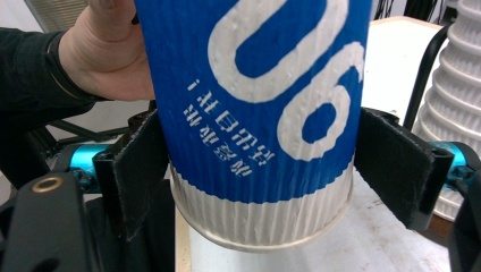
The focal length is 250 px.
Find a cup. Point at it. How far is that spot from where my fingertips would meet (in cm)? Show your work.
Where the fingertips would meet: pixel (259, 150), depth ~ 11.2 cm
Cup: pixel (255, 113), depth ~ 6.5 cm
Ahead = object depth - fingertip depth = 6.5 - 11.2 = -4.7 cm
Right of the fingertips ~ -0.5 cm
Down from the fingertips ~ -1.2 cm
Total distance = sqrt(ahead**2 + right**2 + down**2) = sqrt((-4.7)**2 + (-0.5)**2 + (-1.2)**2) = 4.9 cm
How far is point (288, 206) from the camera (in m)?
0.08
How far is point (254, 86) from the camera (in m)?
0.06
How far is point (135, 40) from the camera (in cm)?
15.3
